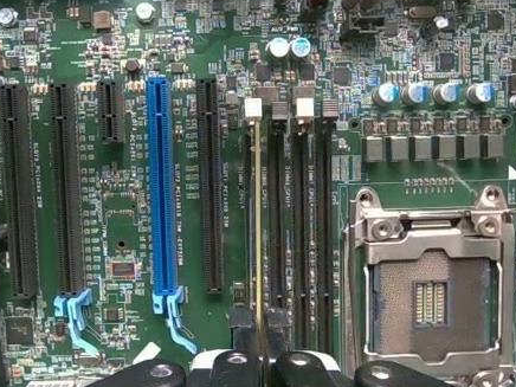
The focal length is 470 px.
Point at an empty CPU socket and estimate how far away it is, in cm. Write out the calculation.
Position in the image: (431, 300)
Endpoints: (355, 284), (514, 283)
Apparent span = √((514 − 355)² + (284 − 283)²) = 159 px
Actual span ≈ 7.0 cm
Distance from the camera = focal length × actual span / apparent span = 470 × 7.0 / 159 = 20.7 cm
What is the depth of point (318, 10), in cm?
18.3
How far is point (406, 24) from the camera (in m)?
0.198
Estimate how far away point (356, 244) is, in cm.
20.2
